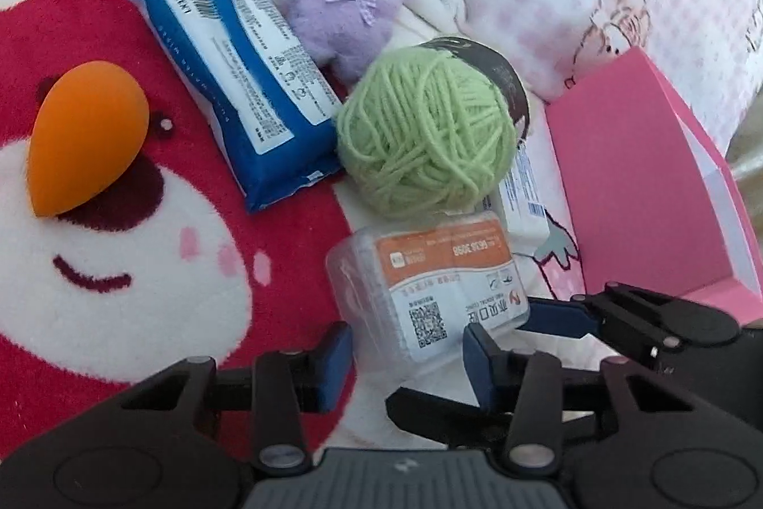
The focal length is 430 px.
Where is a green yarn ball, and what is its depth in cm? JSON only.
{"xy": [427, 134], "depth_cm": 14.7}
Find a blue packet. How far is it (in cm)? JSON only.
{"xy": [211, 13], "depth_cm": 14.5}
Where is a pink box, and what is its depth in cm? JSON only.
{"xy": [655, 201], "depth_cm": 25.6}
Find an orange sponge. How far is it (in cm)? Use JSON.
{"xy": [94, 114], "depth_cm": 10.0}
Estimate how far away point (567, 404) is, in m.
0.09
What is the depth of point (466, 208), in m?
0.17
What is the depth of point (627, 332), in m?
0.17
